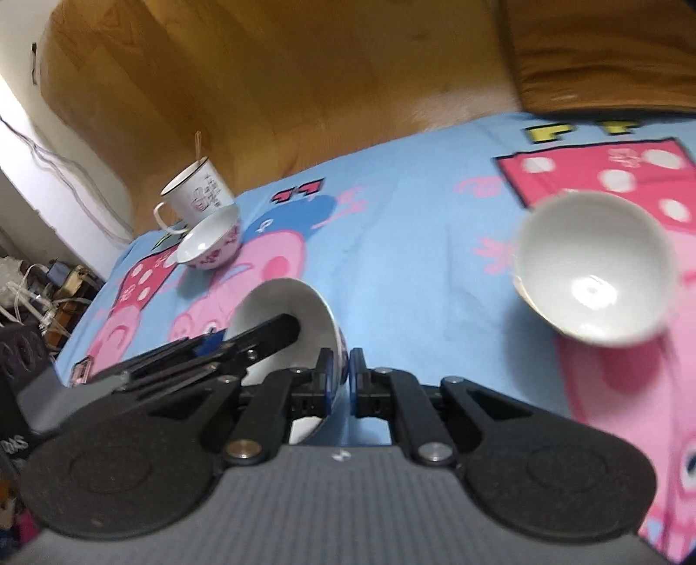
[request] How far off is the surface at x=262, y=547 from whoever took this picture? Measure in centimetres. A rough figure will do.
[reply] 3 centimetres
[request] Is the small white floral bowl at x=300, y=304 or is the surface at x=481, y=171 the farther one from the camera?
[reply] The surface at x=481, y=171
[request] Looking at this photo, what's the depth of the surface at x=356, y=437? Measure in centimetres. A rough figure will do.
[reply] 16 centimetres
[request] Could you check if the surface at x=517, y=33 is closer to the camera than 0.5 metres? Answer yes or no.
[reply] Yes
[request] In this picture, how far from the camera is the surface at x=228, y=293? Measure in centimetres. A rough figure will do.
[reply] 31 centimetres
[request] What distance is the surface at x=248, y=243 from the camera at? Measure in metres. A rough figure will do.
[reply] 0.36 metres
